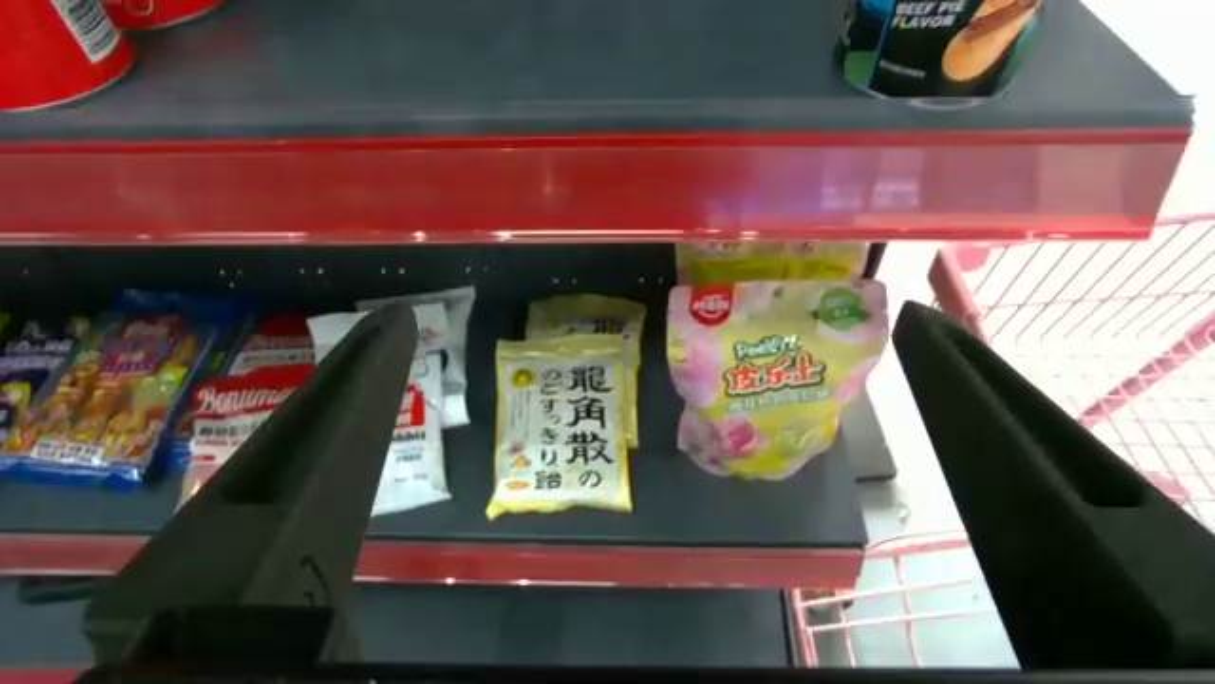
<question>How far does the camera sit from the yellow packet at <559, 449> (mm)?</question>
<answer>586 mm.</answer>
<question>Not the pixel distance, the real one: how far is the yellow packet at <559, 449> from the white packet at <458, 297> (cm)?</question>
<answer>22.8 cm.</answer>
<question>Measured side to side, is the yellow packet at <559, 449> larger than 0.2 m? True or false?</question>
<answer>False.</answer>
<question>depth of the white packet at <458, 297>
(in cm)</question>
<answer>70.4 cm.</answer>
